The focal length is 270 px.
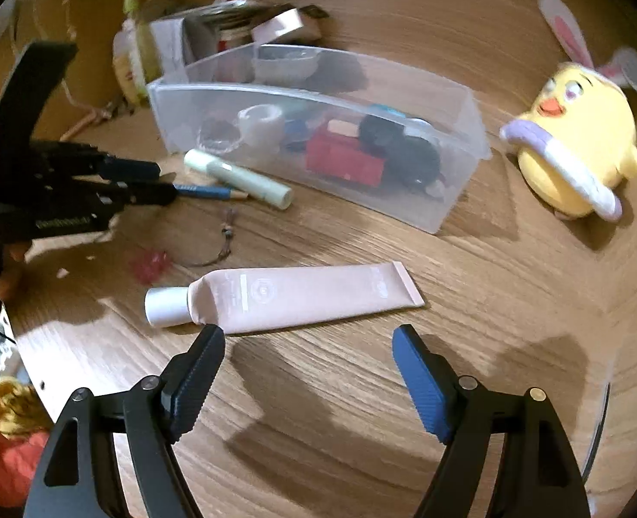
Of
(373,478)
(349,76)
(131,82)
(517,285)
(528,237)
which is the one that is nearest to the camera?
(373,478)

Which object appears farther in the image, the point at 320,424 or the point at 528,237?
the point at 528,237

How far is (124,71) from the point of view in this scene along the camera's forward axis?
25.3 cm

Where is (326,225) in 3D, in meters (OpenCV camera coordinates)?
(0.006, -0.022, 0.174)

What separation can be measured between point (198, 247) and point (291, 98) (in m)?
0.11

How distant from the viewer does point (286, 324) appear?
0.13 m

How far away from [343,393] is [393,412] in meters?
0.03

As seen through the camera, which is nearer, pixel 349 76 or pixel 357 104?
pixel 357 104

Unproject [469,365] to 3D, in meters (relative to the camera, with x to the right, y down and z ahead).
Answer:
(0.084, 0.059, 0.123)

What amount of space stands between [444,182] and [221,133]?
164mm

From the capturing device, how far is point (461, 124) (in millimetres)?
200

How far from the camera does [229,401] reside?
0.354 feet

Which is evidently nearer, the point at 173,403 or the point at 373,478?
the point at 173,403

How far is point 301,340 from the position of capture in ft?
0.42

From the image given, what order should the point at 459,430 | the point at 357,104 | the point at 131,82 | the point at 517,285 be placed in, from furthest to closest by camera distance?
the point at 131,82
the point at 517,285
the point at 357,104
the point at 459,430

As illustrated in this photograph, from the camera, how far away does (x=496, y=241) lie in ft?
0.58

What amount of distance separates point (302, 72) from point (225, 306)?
277 mm

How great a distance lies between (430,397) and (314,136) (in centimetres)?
15.0

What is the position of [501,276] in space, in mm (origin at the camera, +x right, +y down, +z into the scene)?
(131, 12, 158)

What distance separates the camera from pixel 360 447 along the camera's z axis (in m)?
0.10

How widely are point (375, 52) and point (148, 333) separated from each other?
1.349 feet

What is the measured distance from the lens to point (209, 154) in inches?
7.65

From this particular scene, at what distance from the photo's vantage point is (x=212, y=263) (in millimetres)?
152
